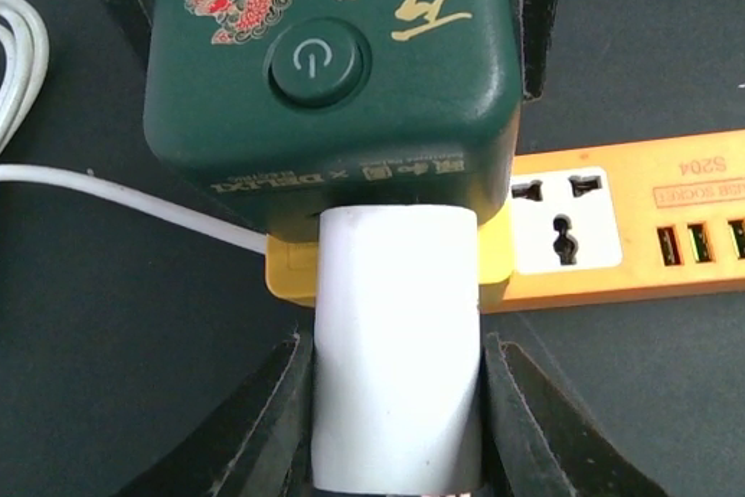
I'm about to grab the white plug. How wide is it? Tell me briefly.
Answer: Roughly 2.6 cm.
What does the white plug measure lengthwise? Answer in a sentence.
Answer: It's about 4.2 cm long.
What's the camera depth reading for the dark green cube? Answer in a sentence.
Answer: It's about 8.5 cm away.
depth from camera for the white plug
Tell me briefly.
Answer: Approximately 8.7 cm.
